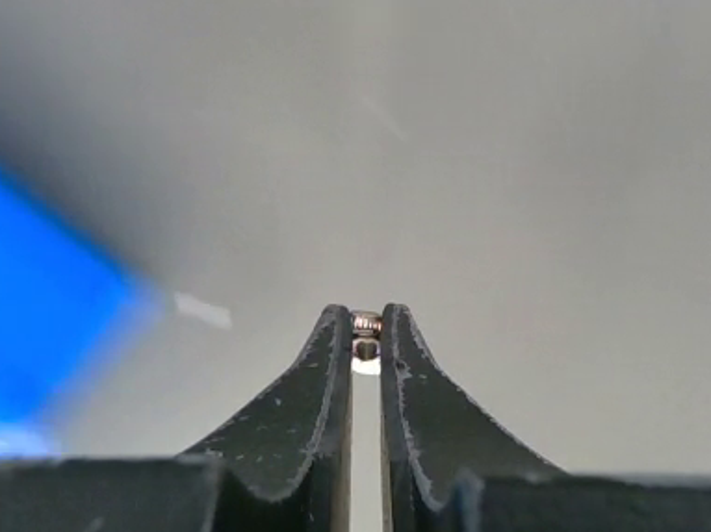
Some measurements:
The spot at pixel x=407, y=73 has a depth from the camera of 19.4 cm.
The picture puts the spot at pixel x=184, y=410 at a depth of 25.6 cm.
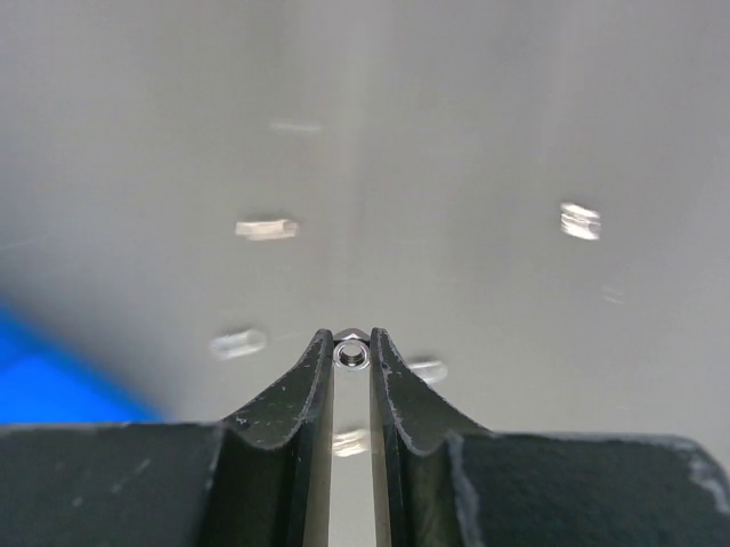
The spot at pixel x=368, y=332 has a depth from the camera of 23.5 cm.
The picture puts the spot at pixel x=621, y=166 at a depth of 20.6 cm.
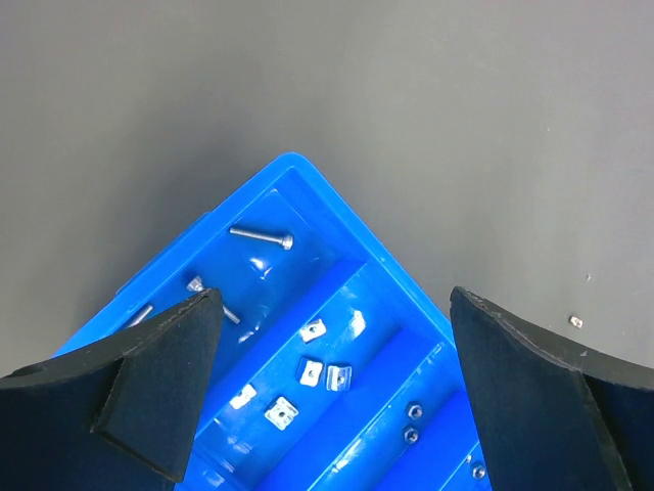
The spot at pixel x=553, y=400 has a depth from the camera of 7.8 cm.
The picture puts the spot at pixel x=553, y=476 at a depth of 7.9 cm.
